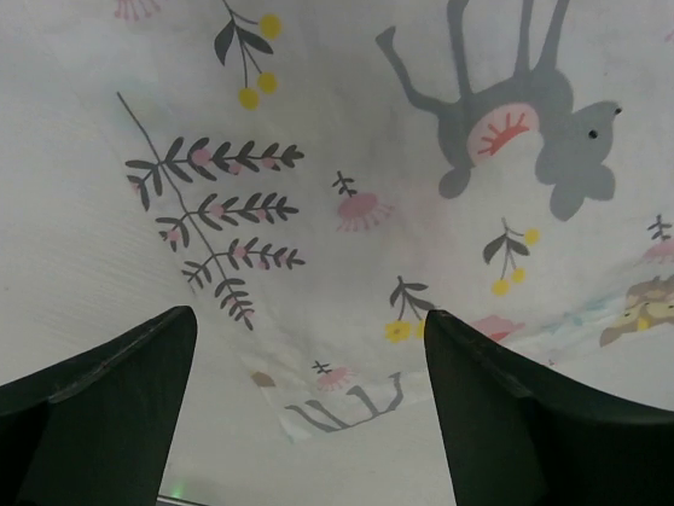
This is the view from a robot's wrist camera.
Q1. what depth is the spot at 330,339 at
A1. approximately 0.249 m

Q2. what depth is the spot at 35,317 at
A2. approximately 0.230 m

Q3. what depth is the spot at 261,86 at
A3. approximately 0.177 m

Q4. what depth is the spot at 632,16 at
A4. approximately 0.173 m

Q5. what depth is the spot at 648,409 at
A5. approximately 0.073 m

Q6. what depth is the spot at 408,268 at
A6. approximately 0.226 m

